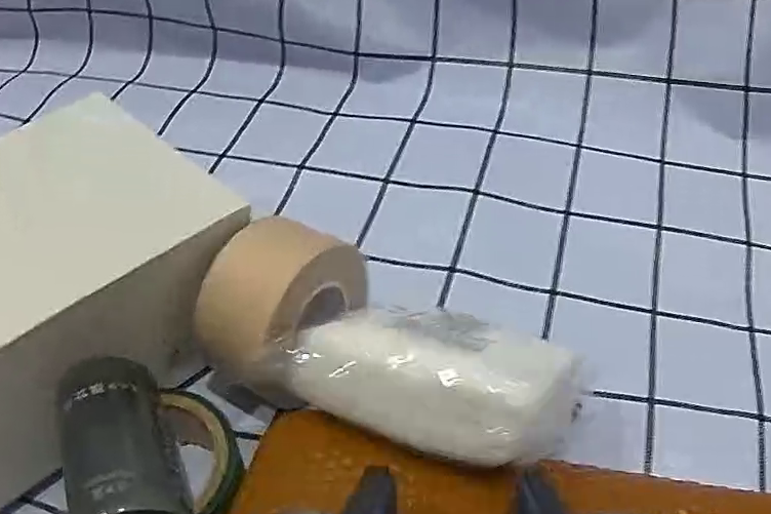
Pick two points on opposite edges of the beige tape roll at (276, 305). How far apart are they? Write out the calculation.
Physical size ≈ 4.7 cm
Edges: (220, 375), (325, 233)
Apparent size = sqrt((325 - 220)^2 + (375 - 233)^2) = 177 px
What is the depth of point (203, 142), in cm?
30.4
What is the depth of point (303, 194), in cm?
28.6
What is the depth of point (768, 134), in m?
0.30
